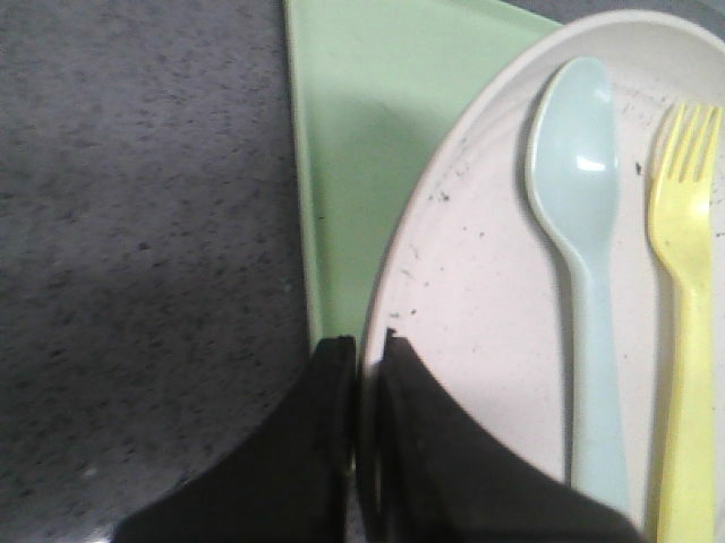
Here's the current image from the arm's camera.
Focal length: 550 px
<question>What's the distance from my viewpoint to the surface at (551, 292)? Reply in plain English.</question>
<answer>The camera is 0.17 metres from the surface at (551, 292).</answer>
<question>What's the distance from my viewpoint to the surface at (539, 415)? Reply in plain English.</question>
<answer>The camera is 0.16 metres from the surface at (539, 415).</answer>
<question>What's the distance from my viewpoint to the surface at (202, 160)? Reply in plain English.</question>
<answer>The camera is 0.24 metres from the surface at (202, 160).</answer>
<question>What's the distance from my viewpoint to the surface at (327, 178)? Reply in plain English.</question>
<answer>The camera is 0.27 metres from the surface at (327, 178).</answer>
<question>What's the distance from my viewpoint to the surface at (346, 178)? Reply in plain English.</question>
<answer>The camera is 0.28 metres from the surface at (346, 178).</answer>
